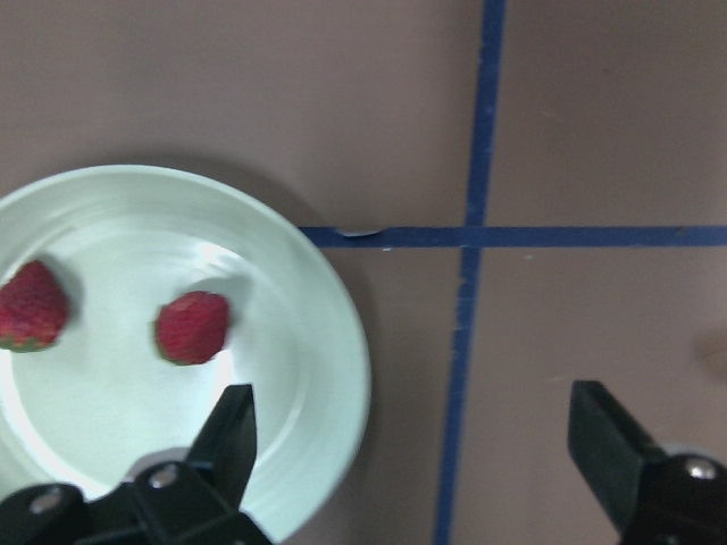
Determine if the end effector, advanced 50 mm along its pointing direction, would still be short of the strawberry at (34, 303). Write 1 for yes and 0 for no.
1

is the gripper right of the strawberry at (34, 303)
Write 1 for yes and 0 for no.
1

